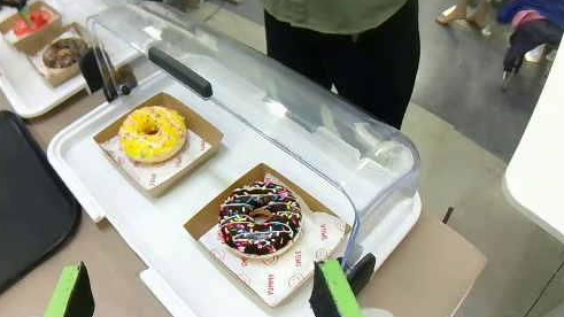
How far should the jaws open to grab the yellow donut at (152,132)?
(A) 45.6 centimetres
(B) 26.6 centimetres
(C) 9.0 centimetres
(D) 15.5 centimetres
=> C
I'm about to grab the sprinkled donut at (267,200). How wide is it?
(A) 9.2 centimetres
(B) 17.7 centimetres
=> A
